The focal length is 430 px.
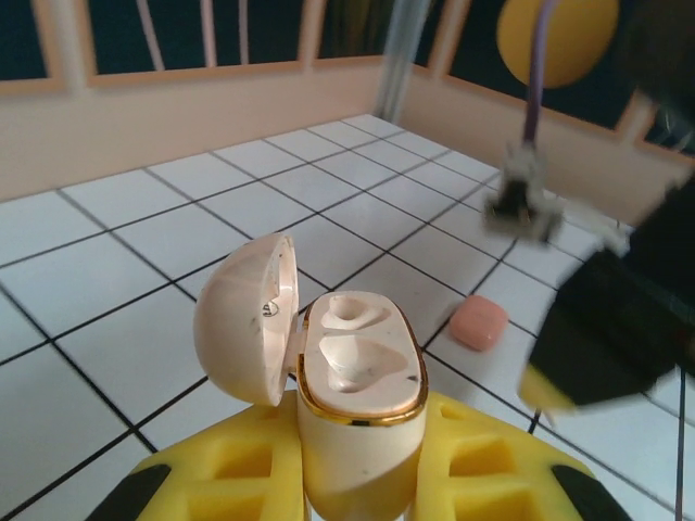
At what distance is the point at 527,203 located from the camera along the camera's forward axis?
8.96 inches

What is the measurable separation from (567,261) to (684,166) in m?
0.304

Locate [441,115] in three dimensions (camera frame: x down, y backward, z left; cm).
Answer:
(-29.2, -85.0, -19.0)

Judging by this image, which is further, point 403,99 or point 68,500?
point 403,99

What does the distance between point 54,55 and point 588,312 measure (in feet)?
1.582

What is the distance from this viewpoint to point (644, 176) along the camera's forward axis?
686 millimetres

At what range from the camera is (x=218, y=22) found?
20.18 inches

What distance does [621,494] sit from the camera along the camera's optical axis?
0.951ft

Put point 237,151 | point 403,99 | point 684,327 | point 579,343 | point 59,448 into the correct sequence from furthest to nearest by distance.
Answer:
point 403,99
point 237,151
point 59,448
point 579,343
point 684,327

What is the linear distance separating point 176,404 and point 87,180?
0.323m

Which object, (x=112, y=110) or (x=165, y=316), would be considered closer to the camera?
(x=165, y=316)

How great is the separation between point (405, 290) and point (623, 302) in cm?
24.9

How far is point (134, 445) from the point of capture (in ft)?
0.835

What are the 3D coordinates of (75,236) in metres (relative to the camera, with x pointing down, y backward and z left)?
(-0.025, -0.397, 0.251)

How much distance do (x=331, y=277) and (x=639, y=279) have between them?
0.276m

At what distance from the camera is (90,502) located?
227mm

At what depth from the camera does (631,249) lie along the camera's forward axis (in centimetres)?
20.4

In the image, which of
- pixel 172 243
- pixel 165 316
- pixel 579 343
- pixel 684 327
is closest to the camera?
pixel 684 327

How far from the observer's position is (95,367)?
11.49 inches

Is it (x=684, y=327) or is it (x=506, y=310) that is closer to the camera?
(x=684, y=327)

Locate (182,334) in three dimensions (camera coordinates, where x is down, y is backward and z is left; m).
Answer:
(0.055, -0.329, 0.125)

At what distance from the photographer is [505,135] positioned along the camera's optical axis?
790 millimetres

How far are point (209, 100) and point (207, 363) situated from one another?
56.2cm
